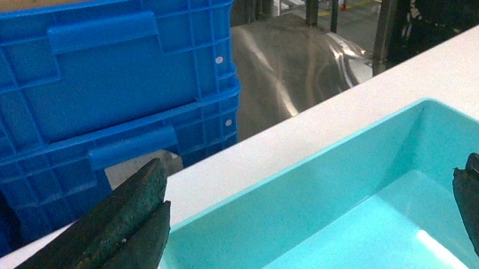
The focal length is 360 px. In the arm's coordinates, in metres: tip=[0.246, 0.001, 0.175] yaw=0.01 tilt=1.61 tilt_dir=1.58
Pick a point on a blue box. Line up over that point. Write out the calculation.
Blue box: at (347, 154)
Where the gripper would land: below the picture
Error right in the picture ≈ 0.051 m
Error up in the picture ≈ 0.190 m
Picture right, in the arm's axes = (cos(yaw), sin(yaw)) = (cos(0.01), sin(0.01)) = (1.000, 0.010)
Picture up, in the arm's axes = (-sin(yaw), cos(yaw)) = (-0.010, 1.000)
Move = error right * picture right + error up * picture up = 0.051 * (1.000, 0.010) + 0.190 * (-0.010, 1.000) = (0.049, 0.191) m
Goal = tip + move = (0.246, 0.001) + (0.049, 0.191) = (0.295, 0.192) m
Distance to move = sqrt(0.049^2 + 0.191^2) = 0.197 m
Lined up already (within 0.02 m)? 0.197 >= 0.02, so no
